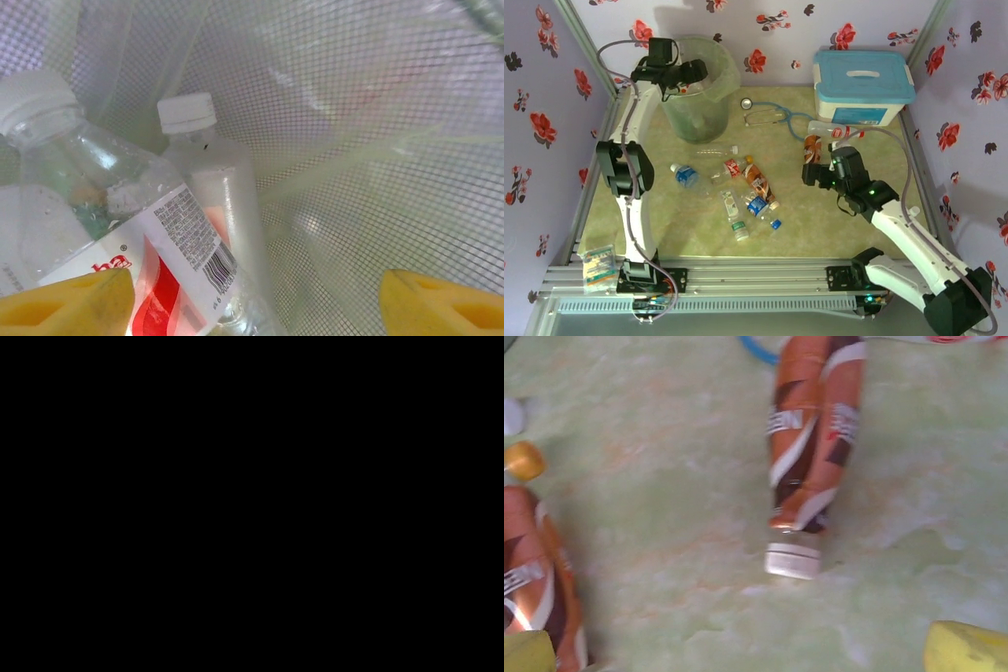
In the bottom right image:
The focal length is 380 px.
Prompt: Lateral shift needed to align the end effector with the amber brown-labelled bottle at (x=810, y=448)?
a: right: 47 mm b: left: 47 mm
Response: a

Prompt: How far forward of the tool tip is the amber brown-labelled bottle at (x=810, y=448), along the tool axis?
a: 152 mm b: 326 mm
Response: a

